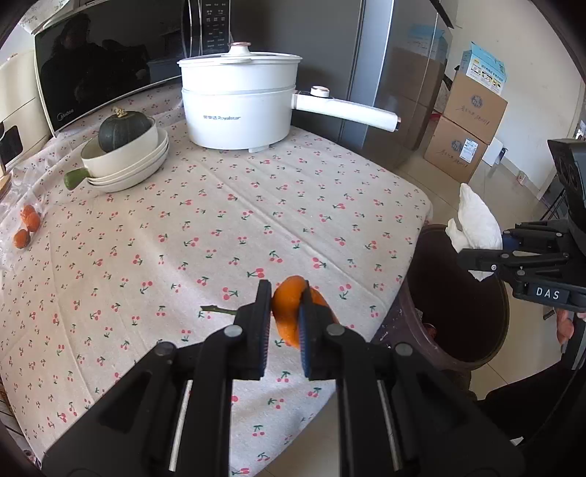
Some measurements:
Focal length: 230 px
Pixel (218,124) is 6.2cm above the table.
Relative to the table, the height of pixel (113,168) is 5.3cm.
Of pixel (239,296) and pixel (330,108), pixel (239,296) is lower.
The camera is 19.7cm above the table.
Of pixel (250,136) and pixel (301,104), pixel (250,136) is lower.
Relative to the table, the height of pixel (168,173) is 0.0cm.
